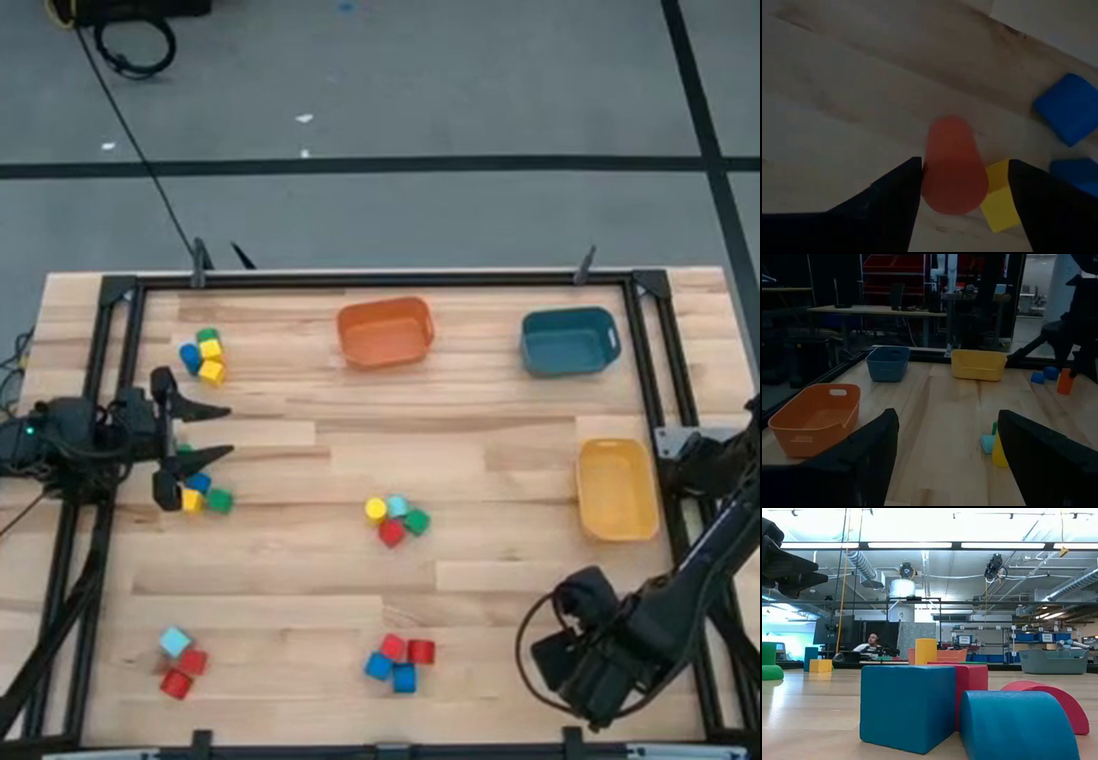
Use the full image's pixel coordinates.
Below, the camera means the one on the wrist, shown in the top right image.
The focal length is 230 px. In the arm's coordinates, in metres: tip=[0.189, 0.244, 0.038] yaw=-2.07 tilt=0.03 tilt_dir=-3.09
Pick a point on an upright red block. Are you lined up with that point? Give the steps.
Upright red block: at (953, 164)
Where the gripper would land: (968, 167)
Gap right in the image: about -0.008 m
Gap up in the image: about 0.004 m
Image right, in the arm's axes = (cos(yaw), sin(yaw)) = (cos(-2.07), sin(-2.07)) = (-0.479, -0.878)
Image up, in the arm's axes = (-sin(yaw), cos(yaw)) = (0.878, -0.479)
Move = gap right * image right + gap up * image up = -0.008 * (-0.479, -0.878) + 0.004 * (0.878, -0.479) = (0.007, 0.005) m
Target = tip + move = (0.189, 0.244) + (0.007, 0.005) = (0.196, 0.249) m
Length of the move = sqrt(0.007^2 + 0.005^2) = 0.009 m
Lined up (within 0.02 m)? 0.009 < 0.02, so yes
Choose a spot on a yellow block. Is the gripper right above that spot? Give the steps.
Yellow block: at (1001, 200)
Where the gripper would land: (968, 167)
Gap right in the image: about 0.024 m
Gap up in the image: about -0.038 m
Image right, in the arm's axes = (cos(yaw), sin(yaw)) = (cos(-2.07), sin(-2.07)) = (-0.479, -0.878)
Image up, in the arm's axes = (-sin(yaw), cos(yaw)) = (0.878, -0.479)
Move = gap right * image right + gap up * image up = 0.024 * (-0.479, -0.878) + (-0.038) * (0.878, -0.479) = (-0.045, -0.003) m
Target = tip + move = (0.189, 0.244) + (-0.045, -0.003) = (0.144, 0.241) m
Length of the move = sqrt((-0.045)^2 + (-0.003)^2) = 0.045 m
Lined up (within 0.02 m)? 0.045 >= 0.02, so no
